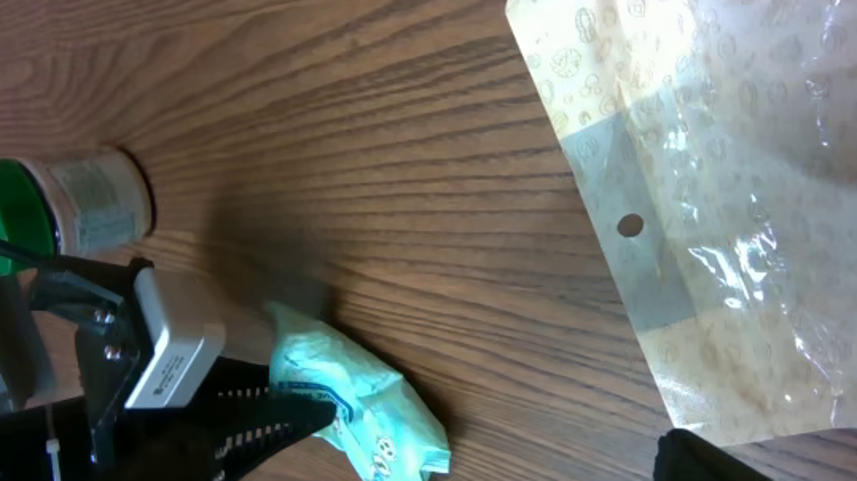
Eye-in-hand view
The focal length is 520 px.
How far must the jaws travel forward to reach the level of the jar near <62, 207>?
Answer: Approx. 21.3 cm
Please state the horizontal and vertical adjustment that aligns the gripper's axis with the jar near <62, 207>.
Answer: Left: 22.4 cm, down: 2.4 cm
